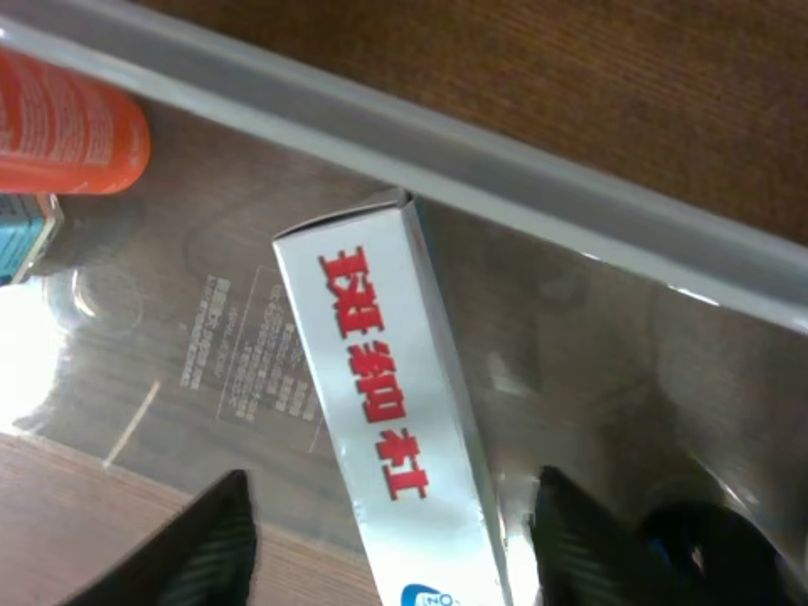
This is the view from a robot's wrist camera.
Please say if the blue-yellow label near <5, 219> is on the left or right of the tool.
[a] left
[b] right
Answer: a
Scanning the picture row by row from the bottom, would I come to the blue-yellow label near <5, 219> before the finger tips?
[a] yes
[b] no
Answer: b
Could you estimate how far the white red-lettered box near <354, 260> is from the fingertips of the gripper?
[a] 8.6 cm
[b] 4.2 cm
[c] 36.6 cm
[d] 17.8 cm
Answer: b
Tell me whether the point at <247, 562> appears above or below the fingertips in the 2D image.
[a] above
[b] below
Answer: b
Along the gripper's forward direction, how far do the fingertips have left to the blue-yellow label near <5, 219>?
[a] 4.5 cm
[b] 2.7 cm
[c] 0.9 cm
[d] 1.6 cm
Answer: a
